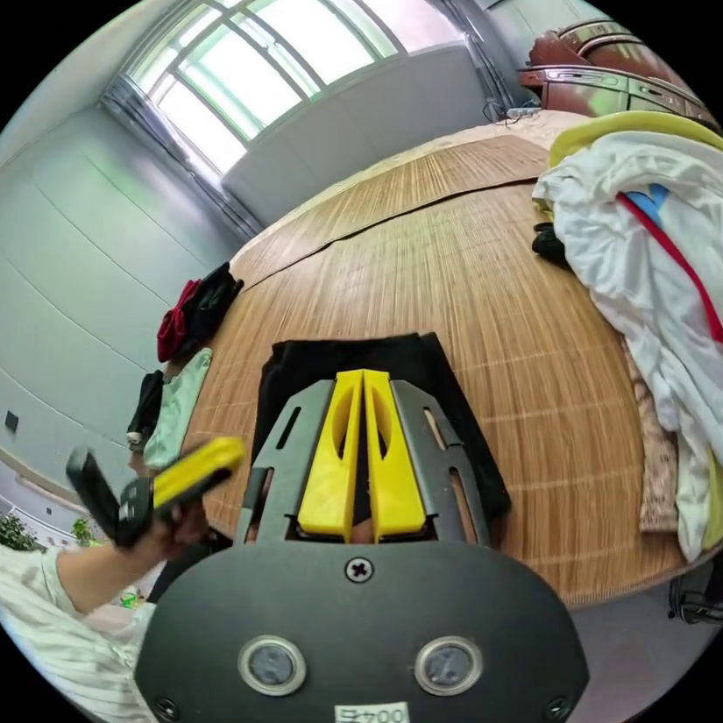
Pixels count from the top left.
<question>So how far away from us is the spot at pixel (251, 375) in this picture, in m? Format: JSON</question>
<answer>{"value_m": 0.556}</answer>
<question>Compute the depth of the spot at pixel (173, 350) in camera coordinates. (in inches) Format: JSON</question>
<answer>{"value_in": 37.0}</answer>
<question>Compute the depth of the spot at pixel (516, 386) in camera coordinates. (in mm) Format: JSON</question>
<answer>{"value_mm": 243}</answer>
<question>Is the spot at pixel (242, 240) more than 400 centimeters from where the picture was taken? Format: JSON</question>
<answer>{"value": false}</answer>
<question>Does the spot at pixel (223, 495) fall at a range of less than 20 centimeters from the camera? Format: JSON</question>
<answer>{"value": false}</answer>
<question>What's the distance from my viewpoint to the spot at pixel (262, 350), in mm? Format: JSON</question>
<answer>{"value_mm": 593}</answer>
